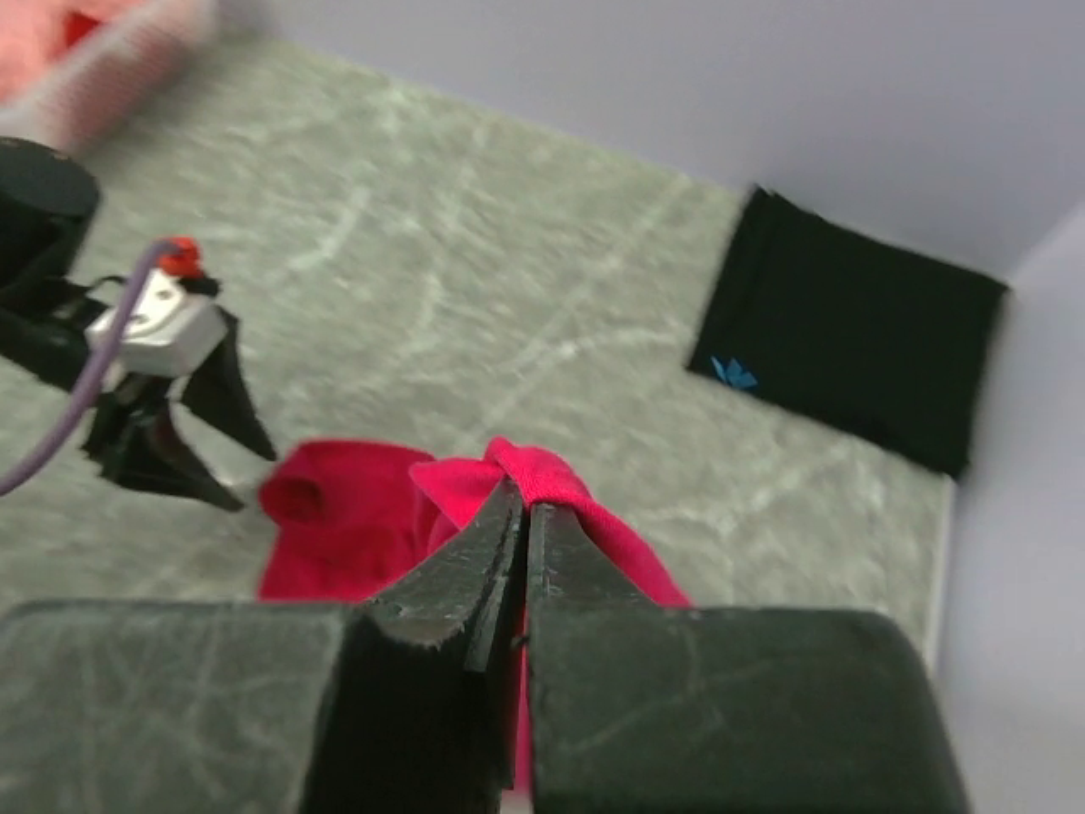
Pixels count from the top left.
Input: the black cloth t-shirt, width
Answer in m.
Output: 0.266 metres
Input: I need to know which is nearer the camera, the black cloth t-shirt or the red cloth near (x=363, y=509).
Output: The red cloth
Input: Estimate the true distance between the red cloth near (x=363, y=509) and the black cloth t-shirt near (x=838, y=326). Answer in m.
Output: 0.477 metres
